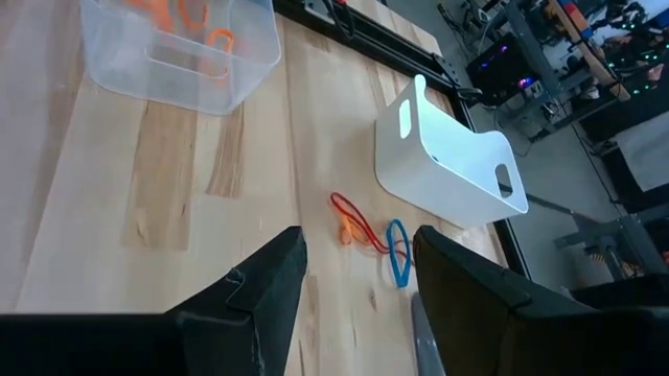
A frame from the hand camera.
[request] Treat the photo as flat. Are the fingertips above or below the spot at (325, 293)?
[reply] In the photo, the fingertips are above the spot at (325, 293).
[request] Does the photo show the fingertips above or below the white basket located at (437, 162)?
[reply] In the photo, the fingertips are below the white basket located at (437, 162).
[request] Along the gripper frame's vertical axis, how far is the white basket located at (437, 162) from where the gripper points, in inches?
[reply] It's 1.8 in down.
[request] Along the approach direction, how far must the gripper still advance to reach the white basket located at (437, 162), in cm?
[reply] I'd say 24.1 cm.
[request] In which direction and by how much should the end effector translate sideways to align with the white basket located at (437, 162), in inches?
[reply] Should be 3.8 in right.
